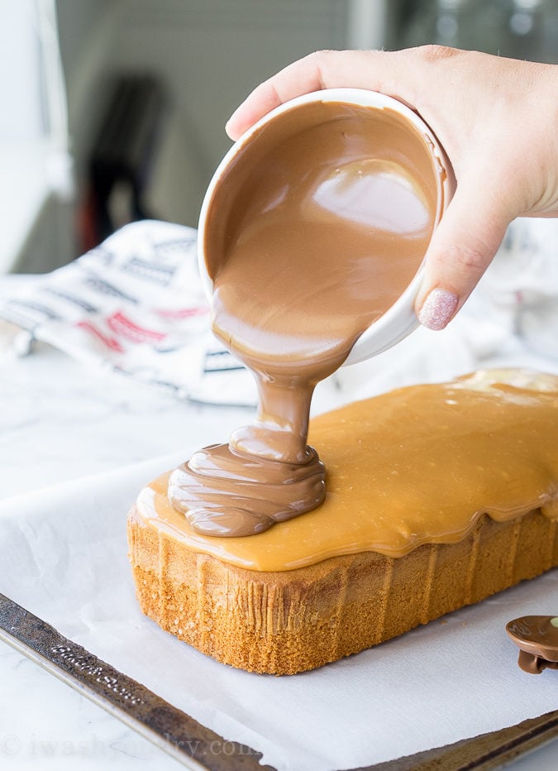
1. Range to the white ceramic bowl, in mm? Number only.
618
2. Where along the depth axis is pixel (x=515, y=563), counting from the camera, in mm? Number only.
709
3. Where along the depth axis is pixel (x=391, y=614), counting from the camera, in mm? Number only.
663
4. need distance the white ceramic bowl at (x=445, y=188) to pixel (x=515, y=563)
Use mm. Number only.
194
5. How far does the camera sit from pixel (x=220, y=579), in mm? Number only.
631
6. Compute the norm of the vector from pixel (x=476, y=609) to pixel (x=391, y=614). Use mm. Number only.
53
